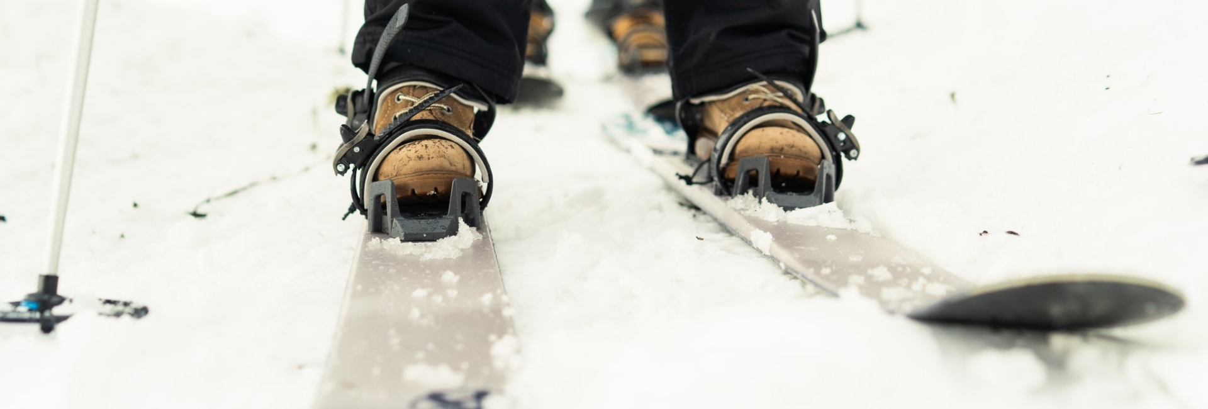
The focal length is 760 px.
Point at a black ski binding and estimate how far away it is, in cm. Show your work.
Pixel: (422, 218)
Edges: (369, 215), (481, 209)
Size in the image = √((481 - 369)² + (215 - 209)²) = 112 px
Actual size ≈ 10.3 cm
Depth = focal length × actual size / size in the image = 760 × 10.3 / 112 = 69.9 cm
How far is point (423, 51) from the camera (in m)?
0.767
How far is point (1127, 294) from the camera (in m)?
0.443
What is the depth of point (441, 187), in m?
0.718
